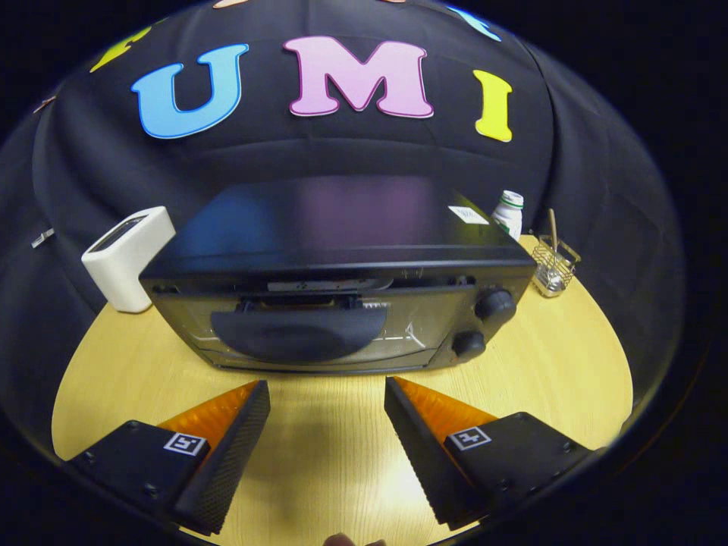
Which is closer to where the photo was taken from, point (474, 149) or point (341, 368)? point (341, 368)
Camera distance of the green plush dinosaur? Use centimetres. not in frame
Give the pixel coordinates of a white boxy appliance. (127, 258)
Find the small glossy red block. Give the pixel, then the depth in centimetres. not visible
